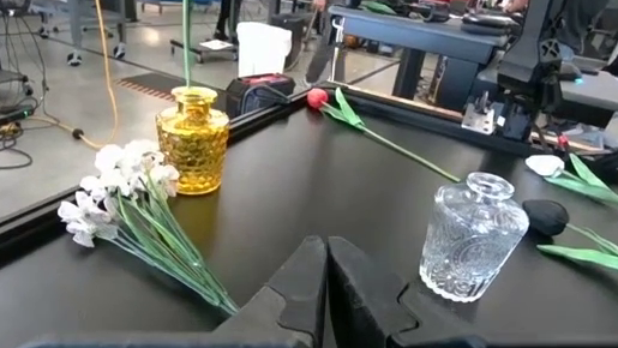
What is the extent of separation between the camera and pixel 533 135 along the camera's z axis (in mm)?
675

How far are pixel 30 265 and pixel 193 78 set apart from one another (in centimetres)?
372.7

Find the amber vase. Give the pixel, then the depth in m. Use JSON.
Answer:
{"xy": [192, 139], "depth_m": 0.372}

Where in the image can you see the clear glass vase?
[474,235]

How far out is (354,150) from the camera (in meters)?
0.573

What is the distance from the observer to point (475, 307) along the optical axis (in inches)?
12.45

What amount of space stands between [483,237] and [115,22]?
4763 mm

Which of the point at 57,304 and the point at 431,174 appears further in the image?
the point at 431,174

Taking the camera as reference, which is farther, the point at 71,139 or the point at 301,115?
the point at 71,139

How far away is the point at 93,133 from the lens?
2.425 meters

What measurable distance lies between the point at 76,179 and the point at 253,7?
4.067 meters

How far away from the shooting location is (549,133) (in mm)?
664

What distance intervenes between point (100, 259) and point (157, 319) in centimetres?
8.2

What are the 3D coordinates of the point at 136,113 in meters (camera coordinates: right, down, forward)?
(-1.286, -0.449, 2.834)

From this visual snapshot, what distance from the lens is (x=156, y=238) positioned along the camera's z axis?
298mm

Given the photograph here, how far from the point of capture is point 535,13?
1.916ft

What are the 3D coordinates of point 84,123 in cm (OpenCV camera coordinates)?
(-151.8, -34.4, 255.3)

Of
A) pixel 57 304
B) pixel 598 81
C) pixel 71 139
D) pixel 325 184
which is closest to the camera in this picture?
pixel 57 304

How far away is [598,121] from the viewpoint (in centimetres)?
90.4
